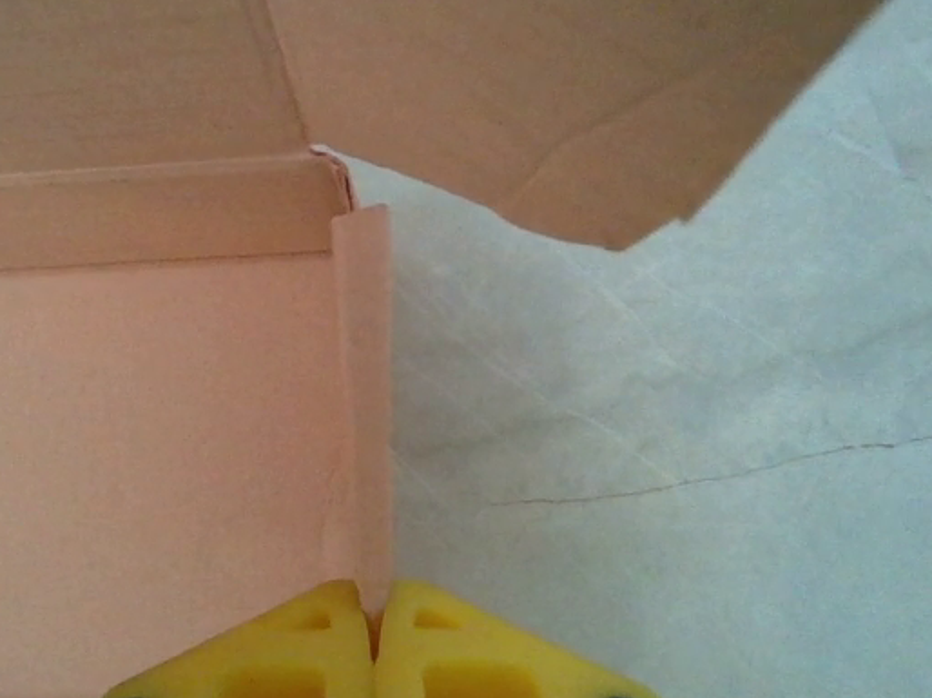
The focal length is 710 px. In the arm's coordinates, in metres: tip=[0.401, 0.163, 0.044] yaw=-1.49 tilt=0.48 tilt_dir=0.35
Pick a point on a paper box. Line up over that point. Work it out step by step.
Paper box: at (64, 443)
Spot straight below the gripper: (398, 557)
Error right in the image ≈ -0.059 m
Error up in the image ≈ 0.020 m
Image right, in the arm's axes = (cos(yaw), sin(yaw)) = (cos(-1.49), sin(-1.49)) = (0.081, -0.997)
Image up, in the arm's axes = (-sin(yaw), cos(yaw)) = (0.997, 0.081)
Move = error right · image right + error up · image up = -0.059 · (0.081, -0.997) + 0.020 · (0.997, 0.081) = (0.015, 0.060) m
New position = tip + move = (0.401, 0.163) + (0.015, 0.060) = (0.416, 0.223) m
Length of the move = √(0.015² + 0.060²) = 0.062 m
Lined up already (within 0.02 m)? 0.062 ≥ 0.02, so no
